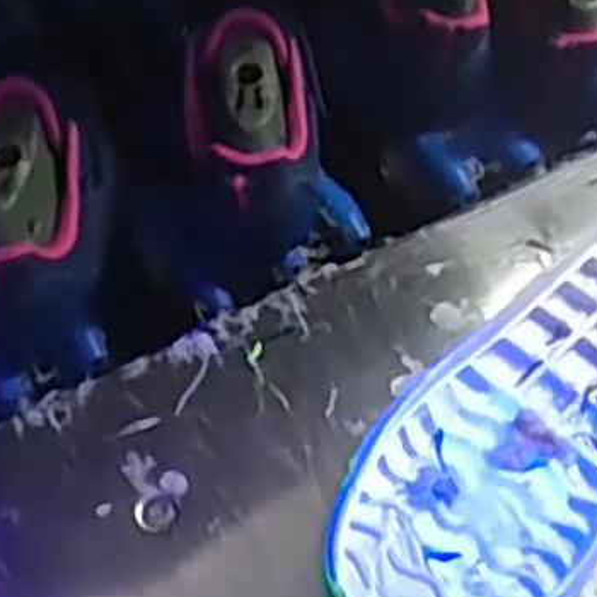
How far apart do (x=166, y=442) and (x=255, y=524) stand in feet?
0.158

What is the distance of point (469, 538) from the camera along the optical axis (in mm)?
423

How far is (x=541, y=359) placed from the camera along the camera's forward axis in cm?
46.6

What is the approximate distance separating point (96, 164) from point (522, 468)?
219 millimetres

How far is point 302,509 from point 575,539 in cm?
10.0

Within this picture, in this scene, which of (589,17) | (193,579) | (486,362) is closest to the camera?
(193,579)

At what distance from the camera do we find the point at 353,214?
0.562m

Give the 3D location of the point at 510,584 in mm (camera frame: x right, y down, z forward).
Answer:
(75, 101, 412)

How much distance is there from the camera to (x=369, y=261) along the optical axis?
1.667 feet

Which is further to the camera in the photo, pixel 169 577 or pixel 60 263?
pixel 60 263

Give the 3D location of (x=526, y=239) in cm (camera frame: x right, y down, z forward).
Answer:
(9.9, -2.6, 51.5)

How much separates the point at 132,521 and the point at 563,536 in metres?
0.158

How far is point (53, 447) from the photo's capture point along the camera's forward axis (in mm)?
444

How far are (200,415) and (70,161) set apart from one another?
0.398 ft

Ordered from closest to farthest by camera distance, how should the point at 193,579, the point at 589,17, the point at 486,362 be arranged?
the point at 193,579 → the point at 486,362 → the point at 589,17

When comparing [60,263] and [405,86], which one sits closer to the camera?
[60,263]

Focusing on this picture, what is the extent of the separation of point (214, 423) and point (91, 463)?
4.9cm

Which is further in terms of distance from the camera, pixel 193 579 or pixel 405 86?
pixel 405 86

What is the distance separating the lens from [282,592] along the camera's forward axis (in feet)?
1.365

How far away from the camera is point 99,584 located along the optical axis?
41.6 cm

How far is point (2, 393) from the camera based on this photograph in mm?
492

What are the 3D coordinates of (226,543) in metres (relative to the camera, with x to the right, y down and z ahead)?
(-0.027, 0.090, 0.426)

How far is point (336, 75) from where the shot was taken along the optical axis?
622mm
